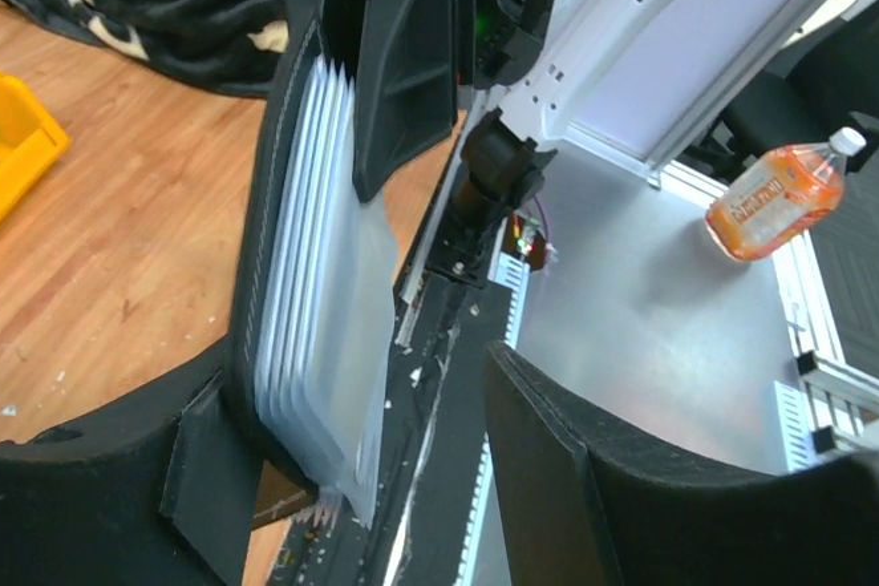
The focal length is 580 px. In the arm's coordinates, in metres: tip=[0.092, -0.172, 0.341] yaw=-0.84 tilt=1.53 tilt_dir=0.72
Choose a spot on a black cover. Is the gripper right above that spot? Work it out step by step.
Black cover: pixel (267, 214)
Spot straight below the gripper: (247, 570)
Offset right in the picture ≈ -0.036 m (as if seen from straight overhead; perspective puts the point's pixel right of the landing spot)
Offset up in the picture ≈ 0.002 m
Picture right, in the arm's axes = (cos(yaw), sin(yaw)) = (cos(-0.84), sin(-0.84)) = (0.667, -0.745)
Picture up, in the arm's axes = (-sin(yaw), cos(yaw)) = (0.745, 0.667)
Move = offset right × picture right + offset up × picture up = -0.036 × (0.667, -0.745) + 0.002 × (0.745, 0.667) = (-0.023, 0.028) m
Goal = tip + move = (0.092, -0.172) + (-0.023, 0.028) = (0.069, -0.144) m
Length of the move = √((-0.023)² + 0.028²) = 0.036 m
Lined up (within 0.02 m)? 0.036 ≥ 0.02, so no
